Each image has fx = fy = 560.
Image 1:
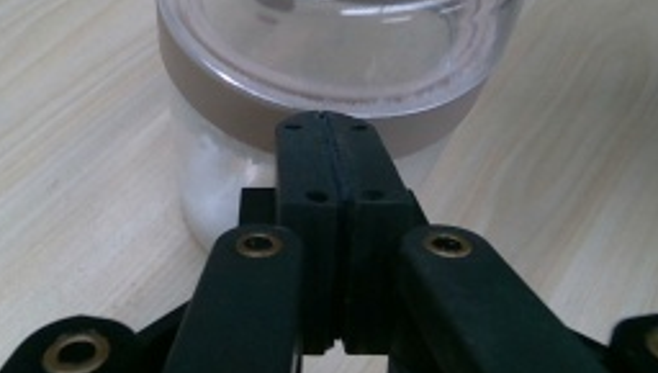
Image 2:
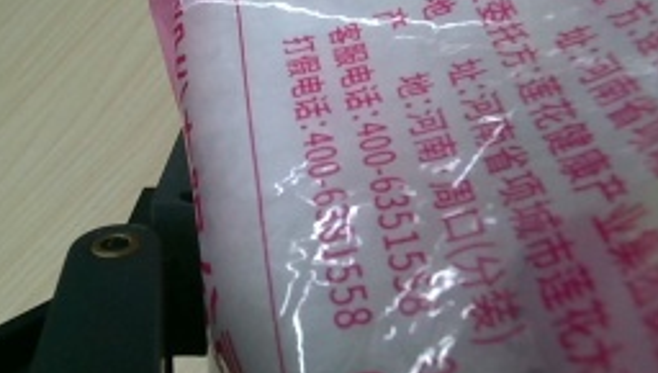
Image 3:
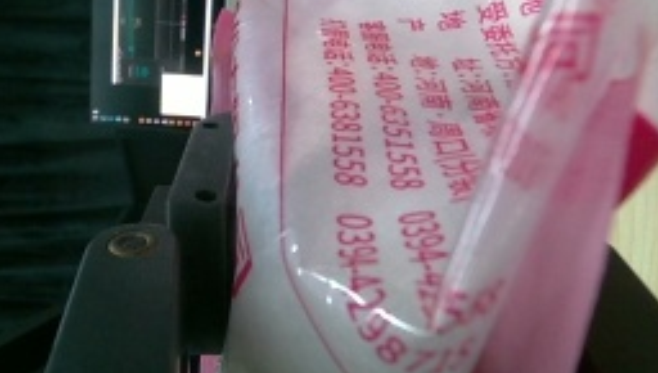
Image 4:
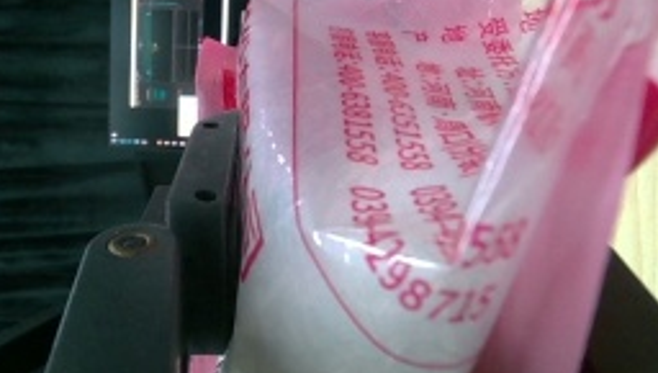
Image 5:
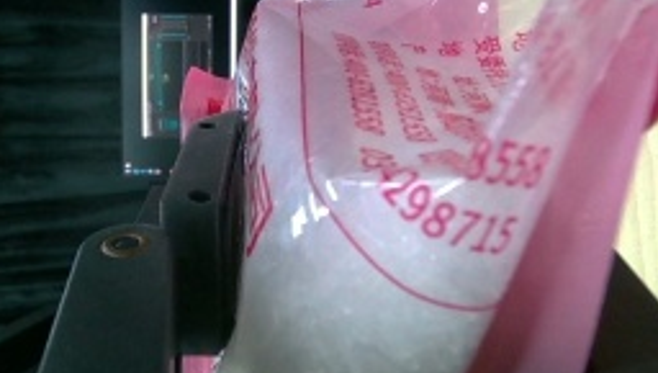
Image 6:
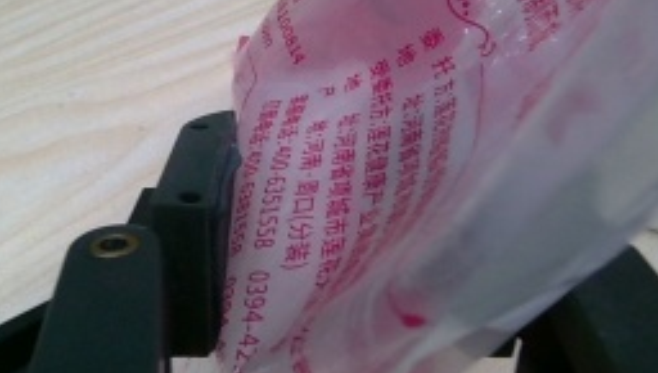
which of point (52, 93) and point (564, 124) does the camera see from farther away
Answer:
Point (52, 93).
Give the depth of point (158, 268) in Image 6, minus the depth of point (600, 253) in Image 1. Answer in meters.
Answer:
-0.142 metres.
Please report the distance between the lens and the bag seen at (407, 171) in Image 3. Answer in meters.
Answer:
0.076 metres.
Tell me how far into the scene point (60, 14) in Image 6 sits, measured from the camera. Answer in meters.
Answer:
0.199 metres.
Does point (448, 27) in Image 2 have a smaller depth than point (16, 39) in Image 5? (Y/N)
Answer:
Y.
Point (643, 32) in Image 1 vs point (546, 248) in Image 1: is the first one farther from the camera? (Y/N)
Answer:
Y.
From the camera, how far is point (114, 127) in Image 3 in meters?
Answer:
1.866 metres.
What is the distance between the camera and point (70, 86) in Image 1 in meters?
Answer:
0.209 metres.
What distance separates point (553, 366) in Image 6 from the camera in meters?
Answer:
0.069 metres.
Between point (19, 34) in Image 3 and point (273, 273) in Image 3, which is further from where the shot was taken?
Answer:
Point (19, 34) in Image 3.
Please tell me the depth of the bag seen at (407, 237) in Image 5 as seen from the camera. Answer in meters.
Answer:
0.066 metres.
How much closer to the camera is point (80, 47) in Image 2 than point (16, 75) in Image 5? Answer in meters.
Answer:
1.711 metres.
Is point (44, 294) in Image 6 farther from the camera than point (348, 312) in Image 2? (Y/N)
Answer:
Y.
